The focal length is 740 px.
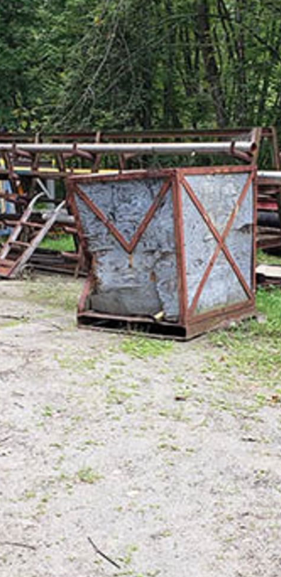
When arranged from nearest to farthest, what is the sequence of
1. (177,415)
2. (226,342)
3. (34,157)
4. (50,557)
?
(50,557) < (177,415) < (226,342) < (34,157)

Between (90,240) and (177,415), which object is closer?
(177,415)

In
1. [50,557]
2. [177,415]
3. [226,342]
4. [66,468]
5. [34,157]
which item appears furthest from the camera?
[34,157]

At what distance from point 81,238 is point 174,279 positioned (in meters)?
1.08

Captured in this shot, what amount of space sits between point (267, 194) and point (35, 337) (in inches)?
149

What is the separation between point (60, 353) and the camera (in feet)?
18.5

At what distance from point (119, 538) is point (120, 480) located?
554 mm

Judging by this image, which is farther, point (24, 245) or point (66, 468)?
point (24, 245)

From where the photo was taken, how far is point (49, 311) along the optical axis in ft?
23.8

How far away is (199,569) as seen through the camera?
256 cm

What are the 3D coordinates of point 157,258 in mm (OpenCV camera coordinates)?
(141, -240, 6094)

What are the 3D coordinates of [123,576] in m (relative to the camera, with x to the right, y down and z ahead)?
(-0.06, 1.00, 2.52)

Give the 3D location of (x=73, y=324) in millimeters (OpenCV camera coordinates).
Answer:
(-601, 331, 6686)

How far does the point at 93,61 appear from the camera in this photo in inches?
501

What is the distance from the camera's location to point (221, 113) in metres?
13.9

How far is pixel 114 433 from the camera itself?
3933 millimetres

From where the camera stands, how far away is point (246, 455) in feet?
11.9

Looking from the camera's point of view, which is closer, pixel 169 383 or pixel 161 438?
pixel 161 438

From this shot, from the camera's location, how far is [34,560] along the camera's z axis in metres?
2.62

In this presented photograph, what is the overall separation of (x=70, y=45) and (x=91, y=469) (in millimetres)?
11445

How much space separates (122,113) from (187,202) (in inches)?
294

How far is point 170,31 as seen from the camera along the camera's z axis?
13.7 m

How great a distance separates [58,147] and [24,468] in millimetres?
5462
